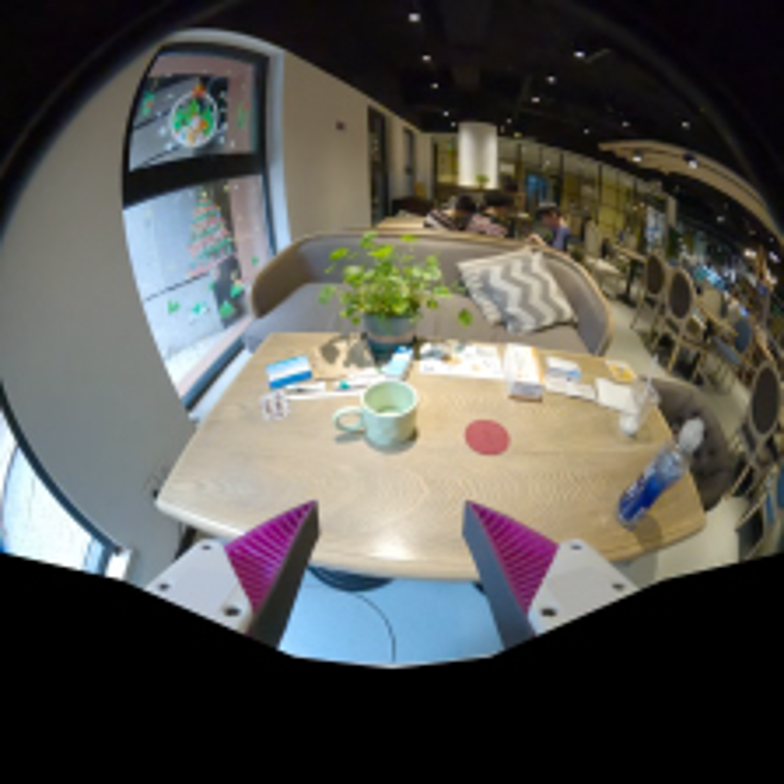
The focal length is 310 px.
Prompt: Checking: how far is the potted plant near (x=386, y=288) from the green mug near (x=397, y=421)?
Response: 321 millimeters

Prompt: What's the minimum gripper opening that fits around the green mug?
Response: 109 millimeters

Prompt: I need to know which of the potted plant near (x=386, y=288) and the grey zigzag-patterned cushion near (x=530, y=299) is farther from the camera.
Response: The grey zigzag-patterned cushion

